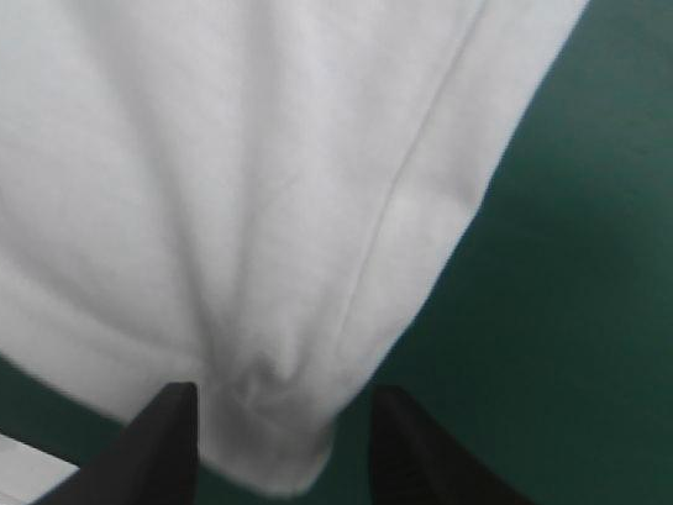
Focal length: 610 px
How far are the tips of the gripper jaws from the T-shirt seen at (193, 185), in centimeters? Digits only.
5.1
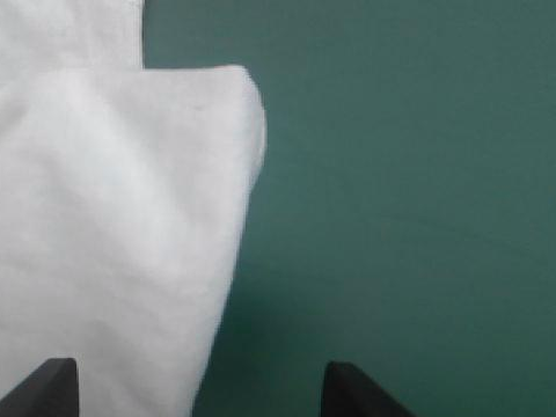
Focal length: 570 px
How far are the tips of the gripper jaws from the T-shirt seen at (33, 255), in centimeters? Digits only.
6.3
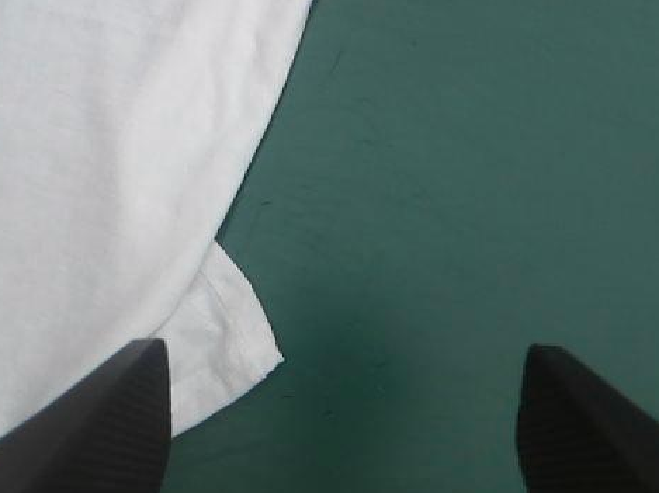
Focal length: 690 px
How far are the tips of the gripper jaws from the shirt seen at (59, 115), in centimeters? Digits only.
25.3
